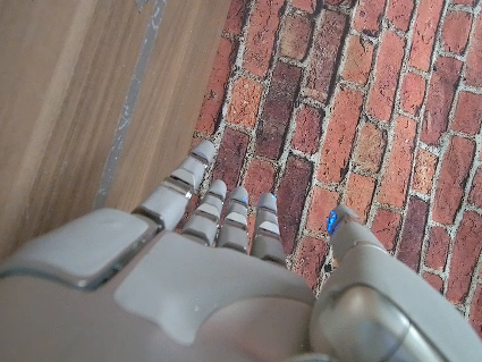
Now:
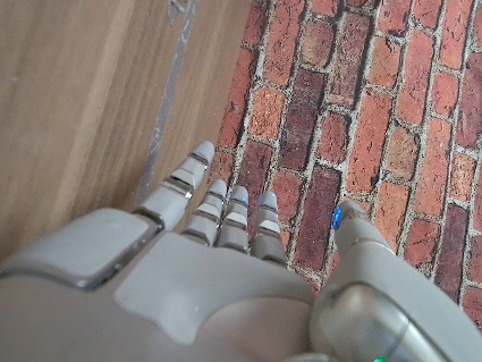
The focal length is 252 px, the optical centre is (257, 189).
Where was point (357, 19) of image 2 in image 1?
[335, 17]
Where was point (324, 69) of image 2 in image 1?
[301, 64]
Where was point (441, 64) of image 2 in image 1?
[411, 65]
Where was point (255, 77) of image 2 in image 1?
[235, 67]
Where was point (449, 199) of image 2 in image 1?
[412, 191]
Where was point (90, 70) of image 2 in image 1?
[56, 47]
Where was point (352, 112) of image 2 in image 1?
[326, 106]
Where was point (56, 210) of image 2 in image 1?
[24, 166]
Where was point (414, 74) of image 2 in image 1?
[385, 73]
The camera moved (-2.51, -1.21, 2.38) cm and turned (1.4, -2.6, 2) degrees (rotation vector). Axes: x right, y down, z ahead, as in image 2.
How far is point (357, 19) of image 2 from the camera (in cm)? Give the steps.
In image 1: (335, 17)
Lens distortion: small, but non-square pixels can throw off triangulation
Estimated depth ≈ 49.5 cm
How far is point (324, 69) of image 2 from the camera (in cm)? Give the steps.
In image 1: (301, 64)
Lens distortion: small, but non-square pixels can throw off triangulation
Estimated depth ≈ 48.9 cm
